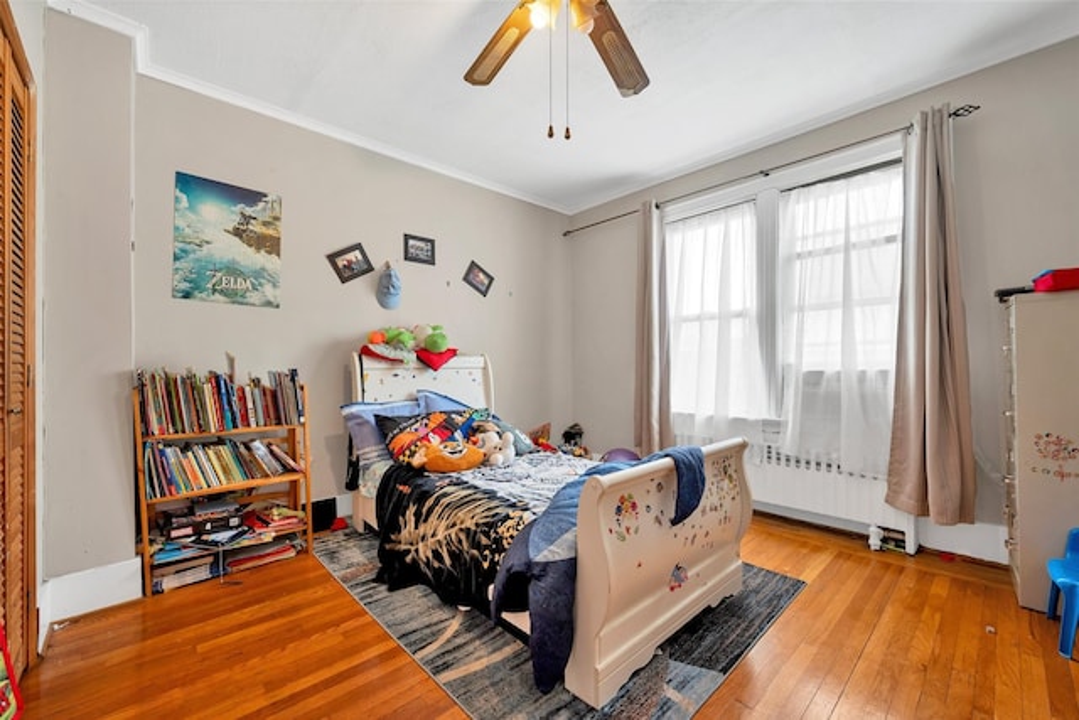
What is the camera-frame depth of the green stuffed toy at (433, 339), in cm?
330.7
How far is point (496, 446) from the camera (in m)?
2.743
